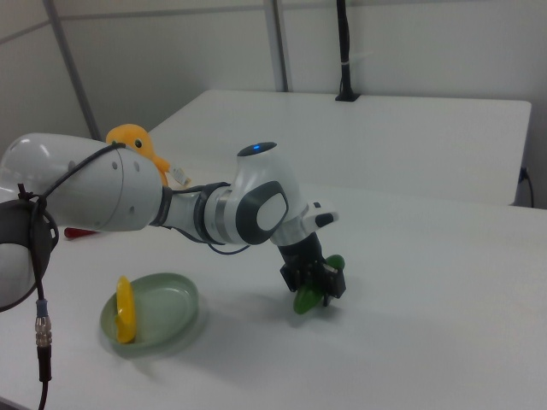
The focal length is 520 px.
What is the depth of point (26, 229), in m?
0.506
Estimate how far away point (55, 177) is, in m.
0.556
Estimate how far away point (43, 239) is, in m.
0.525
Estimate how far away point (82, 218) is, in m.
0.596
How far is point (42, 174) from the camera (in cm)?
54.9
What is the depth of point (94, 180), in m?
0.584
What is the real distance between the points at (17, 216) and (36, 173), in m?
0.061
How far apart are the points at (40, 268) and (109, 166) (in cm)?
14.1
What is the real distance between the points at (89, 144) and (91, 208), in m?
0.075
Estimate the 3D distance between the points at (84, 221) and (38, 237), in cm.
8.5
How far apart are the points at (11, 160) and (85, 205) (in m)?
0.089
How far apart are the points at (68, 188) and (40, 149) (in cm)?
4.9
